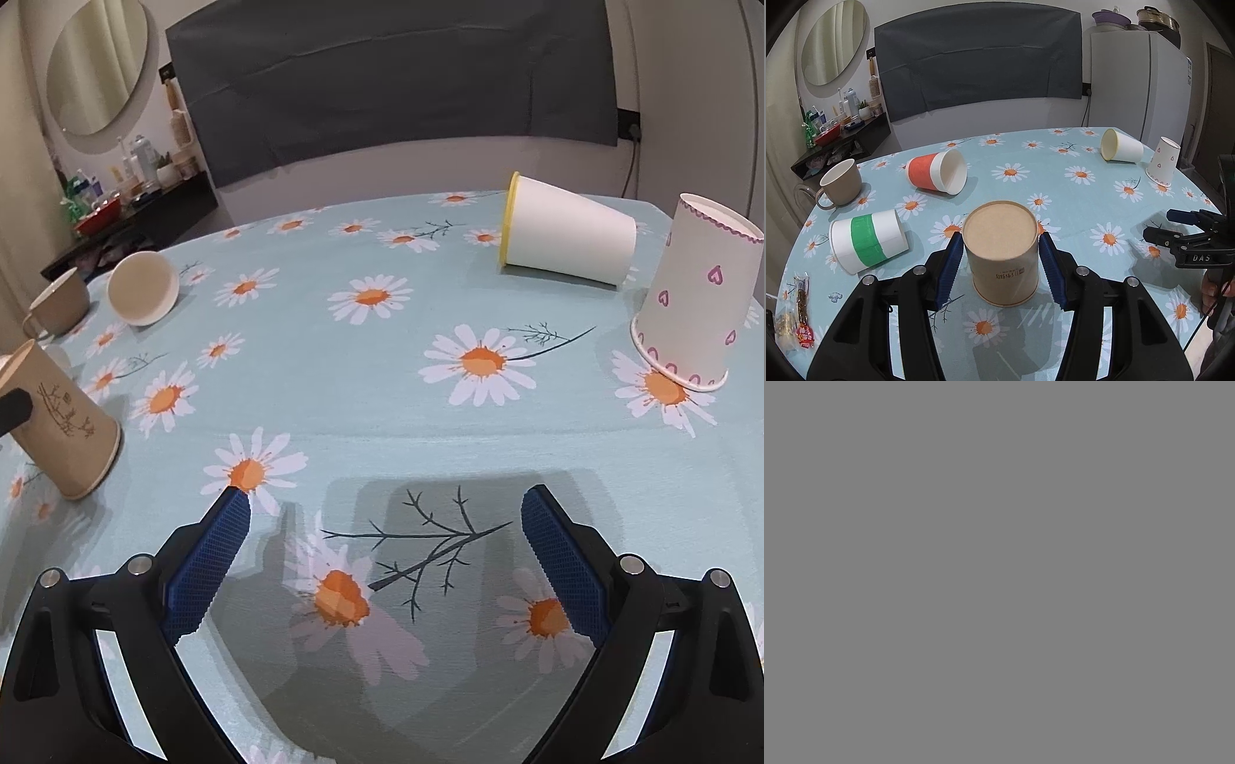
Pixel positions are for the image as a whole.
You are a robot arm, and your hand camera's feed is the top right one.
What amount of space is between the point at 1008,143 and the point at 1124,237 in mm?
335

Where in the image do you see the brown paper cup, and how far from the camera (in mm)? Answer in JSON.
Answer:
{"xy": [1002, 252], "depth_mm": 104}

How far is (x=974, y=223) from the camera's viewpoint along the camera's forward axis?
12.4cm

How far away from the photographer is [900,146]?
3.125 feet

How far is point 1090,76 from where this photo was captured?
0.88 meters

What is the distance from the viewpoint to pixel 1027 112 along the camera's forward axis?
97.4cm

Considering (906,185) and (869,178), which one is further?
(869,178)

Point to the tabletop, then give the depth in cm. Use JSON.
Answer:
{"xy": [1074, 193], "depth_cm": 27.3}

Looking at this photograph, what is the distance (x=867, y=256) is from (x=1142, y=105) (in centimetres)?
104.2

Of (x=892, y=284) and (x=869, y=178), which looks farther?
(x=869, y=178)

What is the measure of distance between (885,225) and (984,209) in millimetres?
123

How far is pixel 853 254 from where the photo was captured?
0.14 m

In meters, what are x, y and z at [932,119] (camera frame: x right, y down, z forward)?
(-0.375, -0.400, 0.898)

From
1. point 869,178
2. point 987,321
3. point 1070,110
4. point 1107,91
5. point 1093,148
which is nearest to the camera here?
point 987,321

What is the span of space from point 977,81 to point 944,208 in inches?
32.20

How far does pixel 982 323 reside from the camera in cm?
13.4

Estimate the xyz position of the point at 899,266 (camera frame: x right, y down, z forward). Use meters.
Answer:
(-0.124, 0.092, 0.184)

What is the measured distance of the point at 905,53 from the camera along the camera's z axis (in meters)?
0.63

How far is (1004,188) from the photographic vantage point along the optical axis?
0.29m
